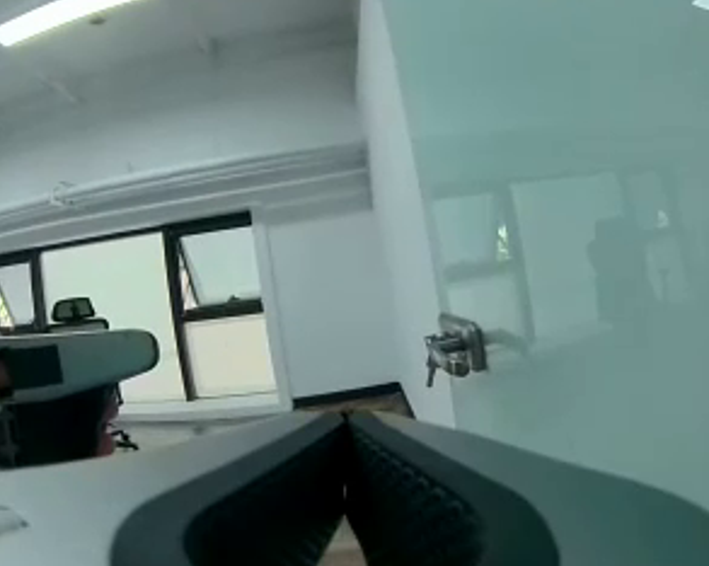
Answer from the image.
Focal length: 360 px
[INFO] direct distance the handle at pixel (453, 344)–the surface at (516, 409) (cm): 14.3
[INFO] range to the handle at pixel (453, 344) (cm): 55.5
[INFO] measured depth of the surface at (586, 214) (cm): 24.8
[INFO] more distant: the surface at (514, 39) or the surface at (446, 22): surface at (446, 22)
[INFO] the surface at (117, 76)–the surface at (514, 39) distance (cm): 355.5
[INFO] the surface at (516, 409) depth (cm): 44.0
